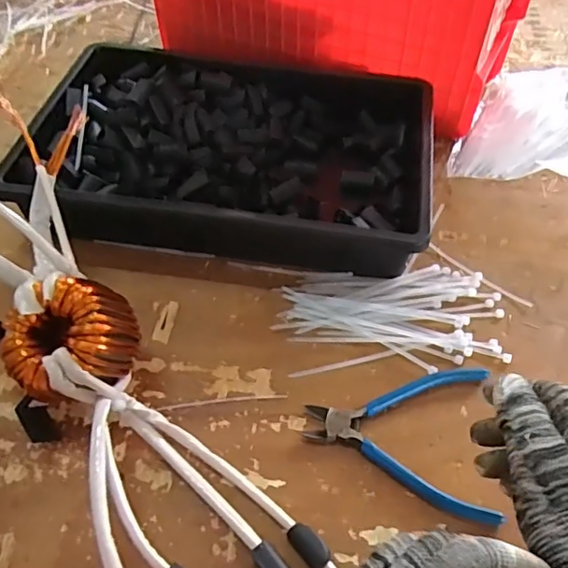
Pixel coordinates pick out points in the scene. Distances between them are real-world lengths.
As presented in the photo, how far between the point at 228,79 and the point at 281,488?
0.42 metres

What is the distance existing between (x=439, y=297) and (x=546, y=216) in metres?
0.17

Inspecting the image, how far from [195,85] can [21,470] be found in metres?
0.41

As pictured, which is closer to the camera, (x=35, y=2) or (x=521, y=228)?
(x=521, y=228)

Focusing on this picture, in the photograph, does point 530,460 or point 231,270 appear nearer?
point 530,460

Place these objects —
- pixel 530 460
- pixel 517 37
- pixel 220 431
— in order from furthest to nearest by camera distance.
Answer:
pixel 517 37, pixel 220 431, pixel 530 460

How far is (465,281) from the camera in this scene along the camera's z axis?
48.9 cm

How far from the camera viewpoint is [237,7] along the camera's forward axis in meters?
0.64

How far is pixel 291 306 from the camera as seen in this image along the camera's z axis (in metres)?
0.47

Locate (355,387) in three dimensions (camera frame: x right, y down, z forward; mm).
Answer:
(56, 81, 427)

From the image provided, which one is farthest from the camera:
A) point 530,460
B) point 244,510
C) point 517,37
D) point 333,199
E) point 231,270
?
point 517,37

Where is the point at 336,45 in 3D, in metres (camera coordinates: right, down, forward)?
(0.057, -0.254, 0.617)

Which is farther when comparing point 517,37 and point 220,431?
point 517,37

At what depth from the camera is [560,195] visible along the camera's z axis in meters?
0.57

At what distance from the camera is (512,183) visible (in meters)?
0.58

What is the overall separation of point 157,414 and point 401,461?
0.18m

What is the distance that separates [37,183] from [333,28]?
1.124 ft

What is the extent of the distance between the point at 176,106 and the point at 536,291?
15.50 inches

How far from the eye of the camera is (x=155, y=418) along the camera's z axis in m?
0.39

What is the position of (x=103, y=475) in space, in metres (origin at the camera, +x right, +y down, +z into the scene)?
(-0.110, 0.117, 0.334)

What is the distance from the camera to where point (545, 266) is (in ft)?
1.67

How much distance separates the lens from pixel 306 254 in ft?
1.65

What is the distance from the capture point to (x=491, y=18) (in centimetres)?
54.2
